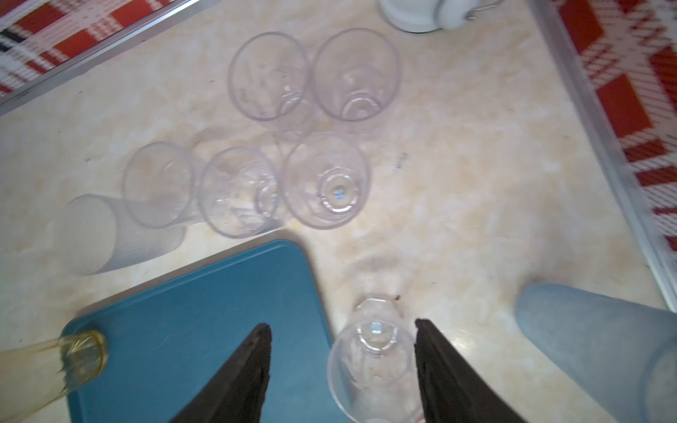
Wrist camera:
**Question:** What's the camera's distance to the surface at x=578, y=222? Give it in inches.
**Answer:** ~10.4 inches.

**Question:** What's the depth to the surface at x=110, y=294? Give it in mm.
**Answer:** ~344 millimeters.

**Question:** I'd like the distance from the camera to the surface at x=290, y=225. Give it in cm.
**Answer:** ~31.1 centimeters.

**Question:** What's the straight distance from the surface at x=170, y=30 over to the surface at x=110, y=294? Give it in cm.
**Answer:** ~37.9 centimeters.

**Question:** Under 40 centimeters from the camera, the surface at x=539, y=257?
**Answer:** Yep.

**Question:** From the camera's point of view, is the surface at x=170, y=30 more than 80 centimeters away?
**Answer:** Nope.

